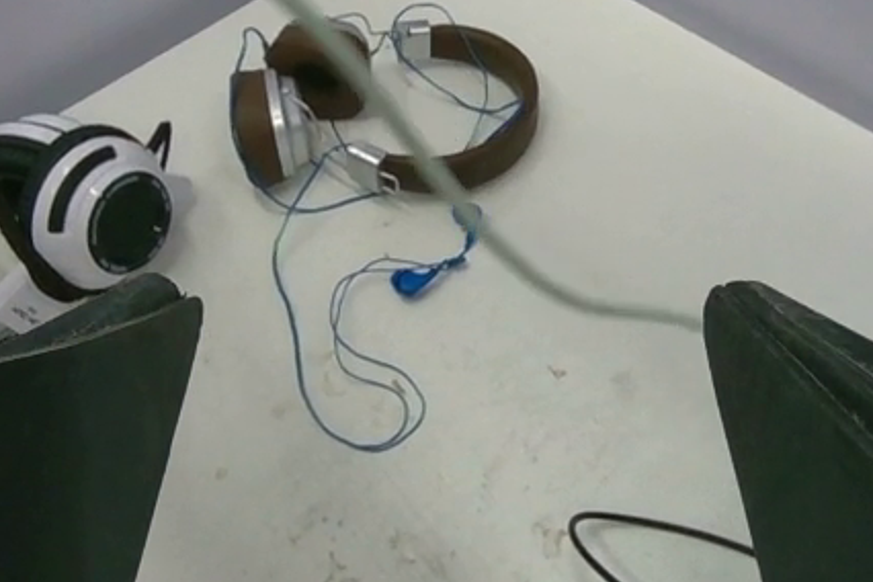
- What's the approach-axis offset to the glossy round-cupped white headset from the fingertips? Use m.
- about 0.259 m
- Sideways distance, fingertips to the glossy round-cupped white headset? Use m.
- 0.228 m left
